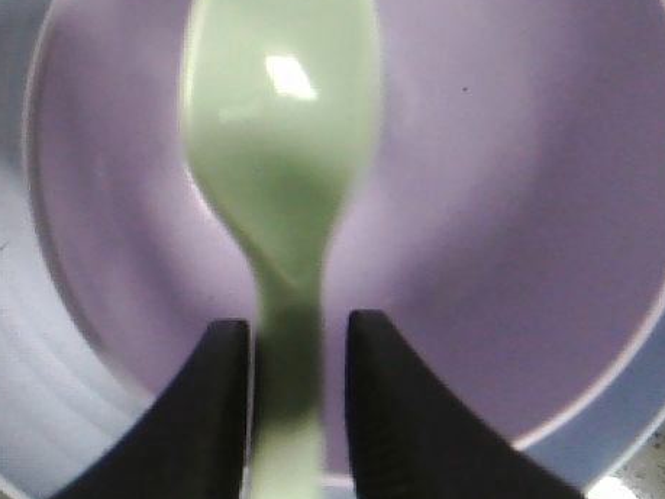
<question>How far is the spot at pixel (54, 263) from me, looking through this camera? Reply in plain English.</question>
<answer>The spot at pixel (54, 263) appears at a camera distance of 14.2 centimeters.</answer>
<question>How far is the spot at pixel (415, 13) from me, looking through this camera? Reply in plain English.</question>
<answer>The spot at pixel (415, 13) appears at a camera distance of 18.3 centimeters.</answer>
<question>How far is the spot at pixel (646, 309) from me, looking through this camera? Reply in plain English.</question>
<answer>The spot at pixel (646, 309) appears at a camera distance of 15.9 centimeters.</answer>
<question>How far is the spot at pixel (278, 103) from me, looking through this camera? Reply in plain English.</question>
<answer>The spot at pixel (278, 103) appears at a camera distance of 12.5 centimeters.</answer>
